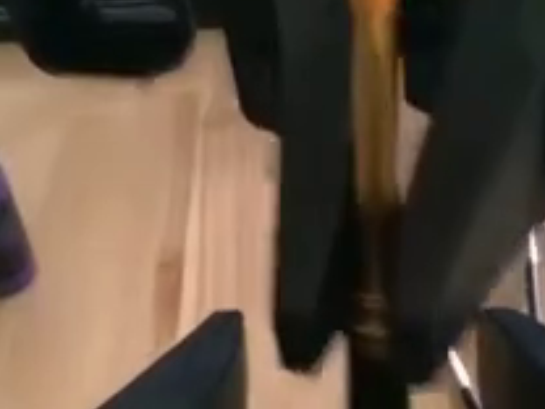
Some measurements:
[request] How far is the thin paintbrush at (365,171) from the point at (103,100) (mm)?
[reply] ~521 millimeters
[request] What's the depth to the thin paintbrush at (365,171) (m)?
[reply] ~0.097 meters
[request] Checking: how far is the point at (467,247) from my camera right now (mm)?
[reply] ~93 millimeters
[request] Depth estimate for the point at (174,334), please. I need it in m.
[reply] ~0.440 meters
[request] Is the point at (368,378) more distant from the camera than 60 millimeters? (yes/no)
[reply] Yes
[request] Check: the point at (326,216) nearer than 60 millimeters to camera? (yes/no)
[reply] No
